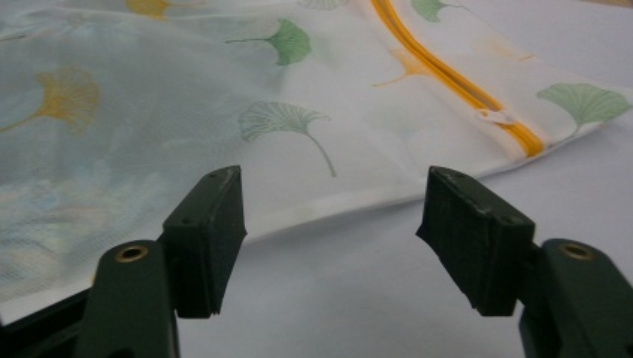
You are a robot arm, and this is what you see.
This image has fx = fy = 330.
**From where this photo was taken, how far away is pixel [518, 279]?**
about 7.3 centimeters

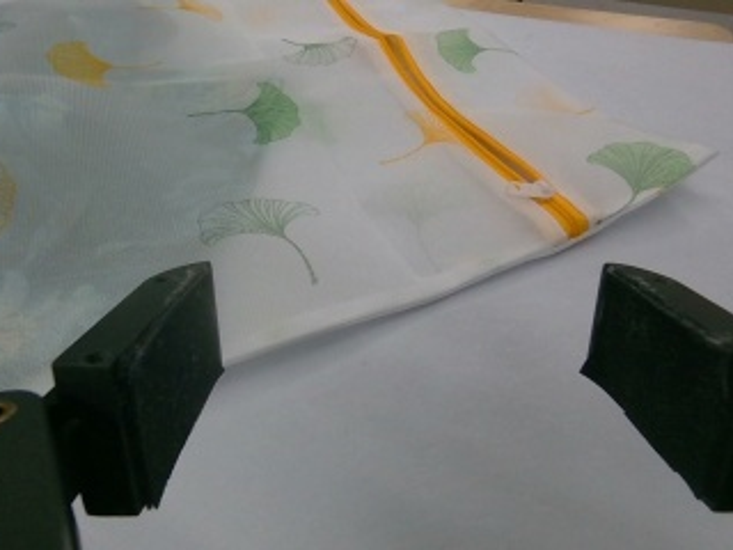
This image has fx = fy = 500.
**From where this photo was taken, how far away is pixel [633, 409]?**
about 8.6 centimeters

